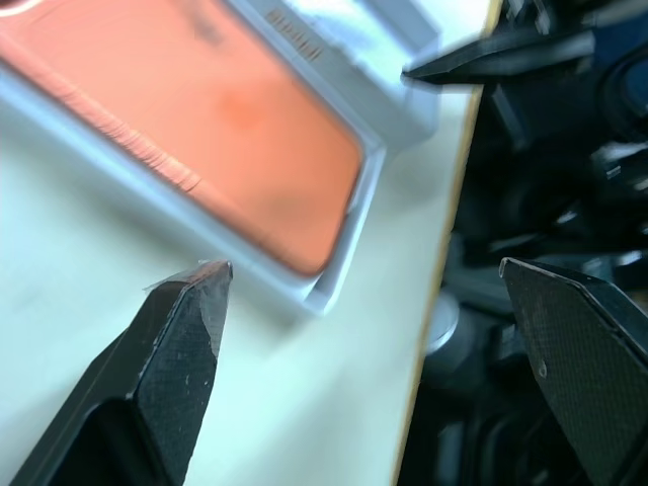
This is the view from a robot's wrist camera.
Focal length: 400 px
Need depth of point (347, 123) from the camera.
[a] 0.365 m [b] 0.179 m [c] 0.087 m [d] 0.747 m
[b] 0.179 m
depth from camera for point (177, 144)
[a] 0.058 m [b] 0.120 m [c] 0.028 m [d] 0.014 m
[b] 0.120 m
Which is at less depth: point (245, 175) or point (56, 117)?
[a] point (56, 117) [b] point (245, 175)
[a] point (56, 117)
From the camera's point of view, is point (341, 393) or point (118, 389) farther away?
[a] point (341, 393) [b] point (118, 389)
[a] point (341, 393)
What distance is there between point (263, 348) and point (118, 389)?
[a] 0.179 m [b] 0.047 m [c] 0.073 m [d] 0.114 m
[c] 0.073 m
